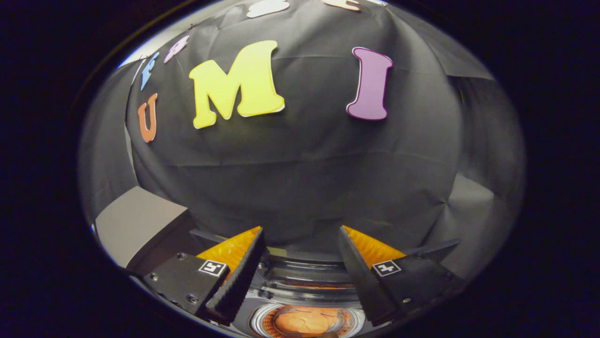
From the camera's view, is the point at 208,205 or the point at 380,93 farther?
the point at 208,205

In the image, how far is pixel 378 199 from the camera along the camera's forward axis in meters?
0.456

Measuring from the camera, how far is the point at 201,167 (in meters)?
0.503

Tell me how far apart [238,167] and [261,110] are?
0.233m

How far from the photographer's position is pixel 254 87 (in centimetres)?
37.1

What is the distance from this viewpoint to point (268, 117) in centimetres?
41.5

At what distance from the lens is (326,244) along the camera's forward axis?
54.4cm

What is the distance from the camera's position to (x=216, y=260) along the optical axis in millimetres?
72

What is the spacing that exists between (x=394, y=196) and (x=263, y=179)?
17.75 inches

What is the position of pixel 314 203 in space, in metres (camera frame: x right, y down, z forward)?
(0.035, 0.125, 0.500)

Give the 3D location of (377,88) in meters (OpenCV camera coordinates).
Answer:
(0.208, -0.271, 0.327)

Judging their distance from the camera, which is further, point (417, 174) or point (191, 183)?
point (191, 183)

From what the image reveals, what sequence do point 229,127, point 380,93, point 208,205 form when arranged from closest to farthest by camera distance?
point 380,93, point 229,127, point 208,205

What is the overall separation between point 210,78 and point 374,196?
74.2 centimetres

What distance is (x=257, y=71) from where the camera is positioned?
34.5cm

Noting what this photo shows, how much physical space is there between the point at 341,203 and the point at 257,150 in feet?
1.105

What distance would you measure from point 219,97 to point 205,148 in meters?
0.217

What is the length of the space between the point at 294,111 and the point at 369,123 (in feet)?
0.730

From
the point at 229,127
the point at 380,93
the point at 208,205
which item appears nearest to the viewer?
the point at 380,93

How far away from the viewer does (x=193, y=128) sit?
43.8cm

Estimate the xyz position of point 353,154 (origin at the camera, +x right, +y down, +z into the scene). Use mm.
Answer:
(147, -57, 433)

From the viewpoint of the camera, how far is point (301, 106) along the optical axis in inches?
15.44

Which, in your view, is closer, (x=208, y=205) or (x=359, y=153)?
(x=359, y=153)
